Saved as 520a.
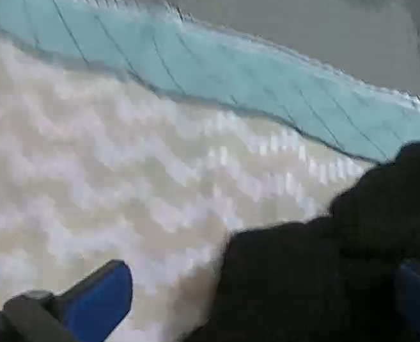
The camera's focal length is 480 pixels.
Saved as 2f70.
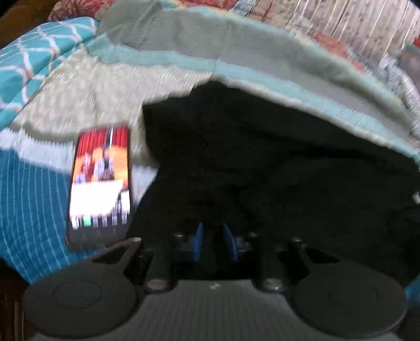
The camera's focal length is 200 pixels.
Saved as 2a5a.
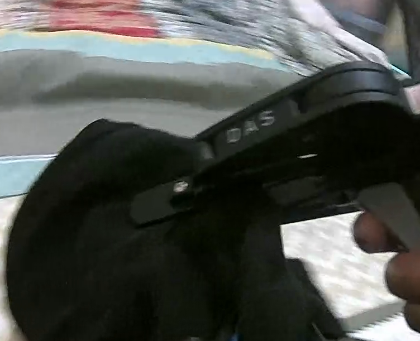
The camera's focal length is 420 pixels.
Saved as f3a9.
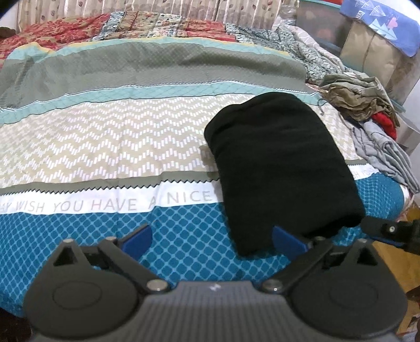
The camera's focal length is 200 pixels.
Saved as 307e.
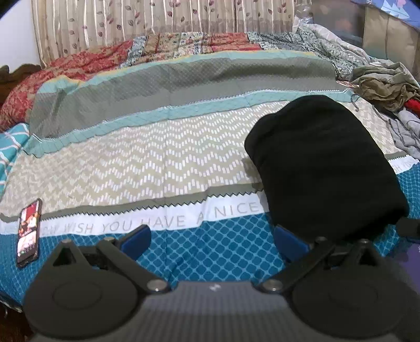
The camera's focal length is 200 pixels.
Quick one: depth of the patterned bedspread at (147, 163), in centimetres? 36.3
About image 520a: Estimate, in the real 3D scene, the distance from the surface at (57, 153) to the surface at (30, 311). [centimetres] 16.0
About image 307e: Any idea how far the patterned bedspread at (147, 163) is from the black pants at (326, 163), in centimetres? 30.6
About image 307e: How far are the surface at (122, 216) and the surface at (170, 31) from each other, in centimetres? 130.5
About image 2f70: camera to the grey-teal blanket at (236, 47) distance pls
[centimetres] 49.3
